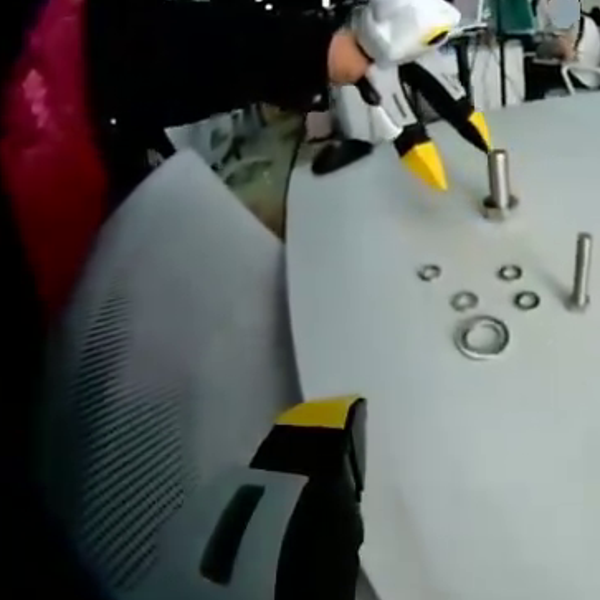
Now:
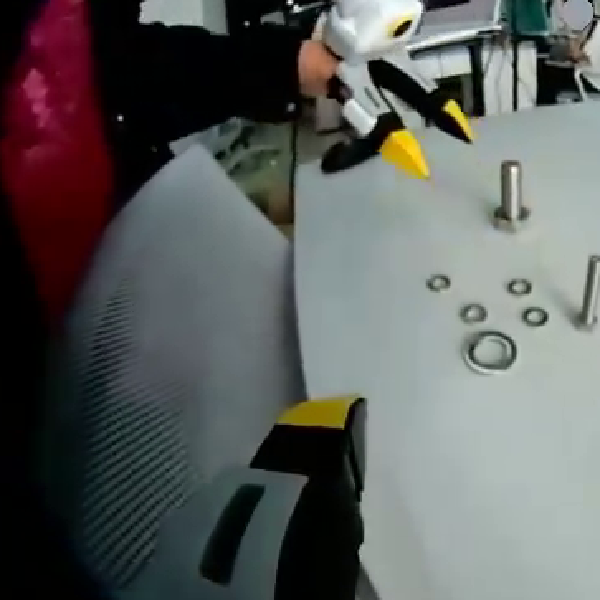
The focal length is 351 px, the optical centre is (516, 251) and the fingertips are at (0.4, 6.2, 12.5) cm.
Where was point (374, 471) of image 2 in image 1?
[372, 471]
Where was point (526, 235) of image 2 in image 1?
[515, 222]
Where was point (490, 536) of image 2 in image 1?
[488, 528]
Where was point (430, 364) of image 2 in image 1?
[423, 353]
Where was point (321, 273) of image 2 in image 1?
[314, 271]
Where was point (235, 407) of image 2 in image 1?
[230, 407]
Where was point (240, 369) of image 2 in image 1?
[235, 369]
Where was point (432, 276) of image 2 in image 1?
[422, 267]
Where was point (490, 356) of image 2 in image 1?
[483, 341]
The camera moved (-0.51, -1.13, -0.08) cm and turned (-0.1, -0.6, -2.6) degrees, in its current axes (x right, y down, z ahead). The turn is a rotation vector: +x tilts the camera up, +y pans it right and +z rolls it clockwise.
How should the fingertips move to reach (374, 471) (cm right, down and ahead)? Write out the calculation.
In image 1: (372, 471)
Lens distortion: too large to triangulate
Depth ≈ 15.7 cm
Right of the camera ≈ -8.0 cm
Down from the camera ≈ 12.4 cm
From the fingertips = (right, down, depth) − fingertips = (-8.0, 12.4, 15.7) − (0.4, 6.2, 12.5) = (-8.4, 6.2, 3.2) cm
Between the fingers? no
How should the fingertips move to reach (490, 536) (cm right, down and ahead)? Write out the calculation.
In image 1: (488, 528)
Lens distortion: too large to triangulate
Depth ≈ 13.2 cm
Right of the camera ≈ -1.3 cm
Down from the camera ≈ 14.2 cm
From the fingertips = (right, down, depth) − fingertips = (-1.3, 14.2, 13.2) − (0.4, 6.2, 12.5) = (-1.7, 8.0, 0.7) cm
Between the fingers? no
